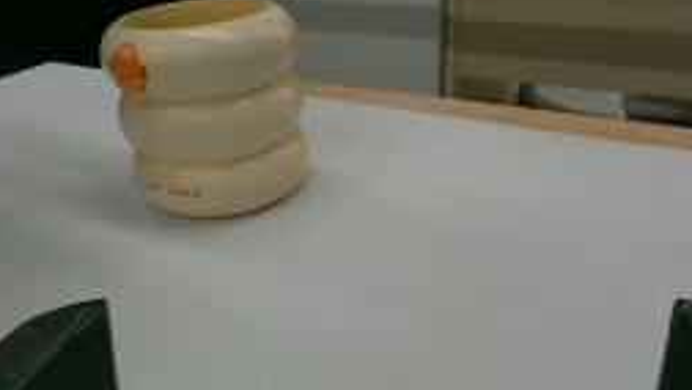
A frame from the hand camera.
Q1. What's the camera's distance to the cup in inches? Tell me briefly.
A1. Relative to the camera, the cup sits at a depth of 11.6 in.

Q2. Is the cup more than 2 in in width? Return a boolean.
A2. true

